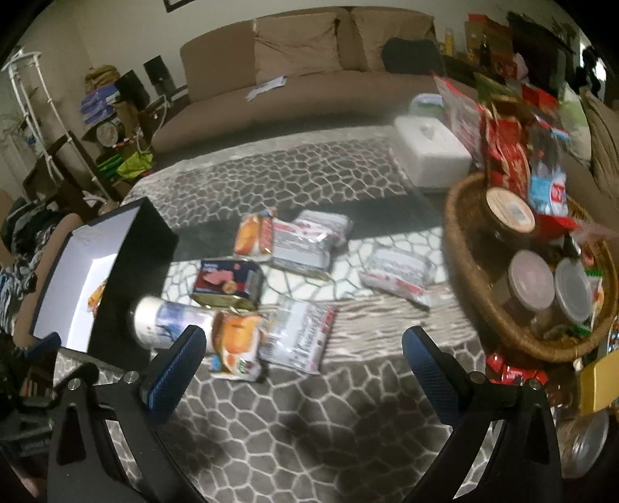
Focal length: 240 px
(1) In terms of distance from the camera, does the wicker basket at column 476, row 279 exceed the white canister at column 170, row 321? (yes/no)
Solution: no
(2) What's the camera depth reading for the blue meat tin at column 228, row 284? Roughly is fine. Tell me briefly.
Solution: Roughly 29 cm from the viewpoint.
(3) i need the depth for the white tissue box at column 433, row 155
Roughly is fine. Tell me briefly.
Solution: The white tissue box at column 433, row 155 sits about 33 cm away.
